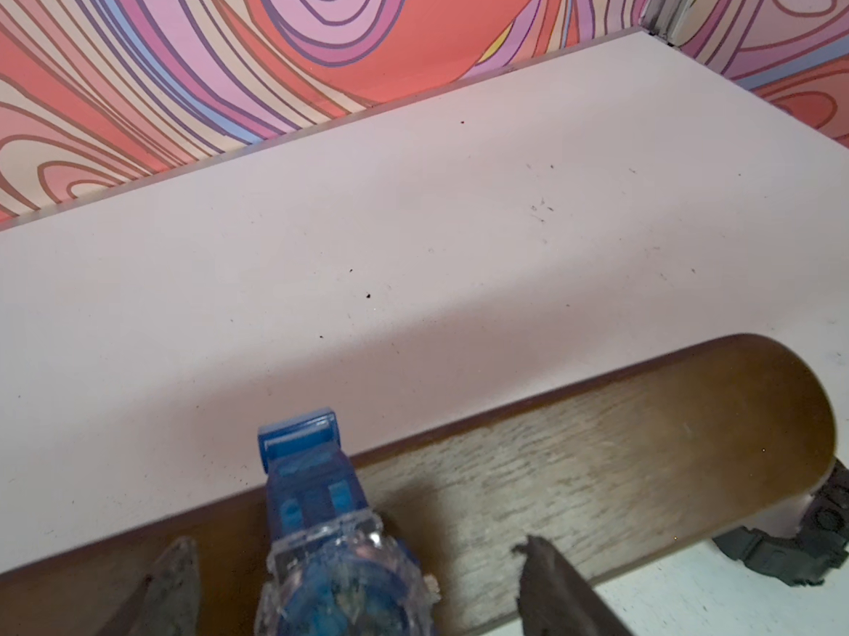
Question: Shift the hand to face the blue watch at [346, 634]: how much over and up or down?
Answer: 0.2 centimeters to the left; 1.6 centimeters down

